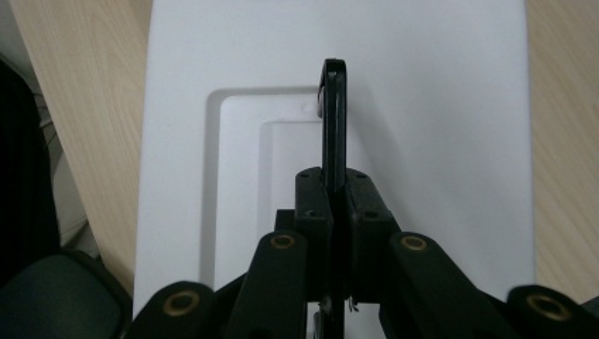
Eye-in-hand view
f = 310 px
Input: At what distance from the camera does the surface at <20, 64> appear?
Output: I'd estimate 0.378 m.
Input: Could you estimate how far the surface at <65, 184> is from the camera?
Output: Its depth is about 0.351 m.
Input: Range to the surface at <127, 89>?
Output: About 0.274 m from the camera.
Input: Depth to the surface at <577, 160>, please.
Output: Approximately 0.257 m.
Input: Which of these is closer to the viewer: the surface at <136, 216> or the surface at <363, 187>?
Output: The surface at <363, 187>.
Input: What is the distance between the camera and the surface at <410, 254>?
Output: Roughly 0.066 m.
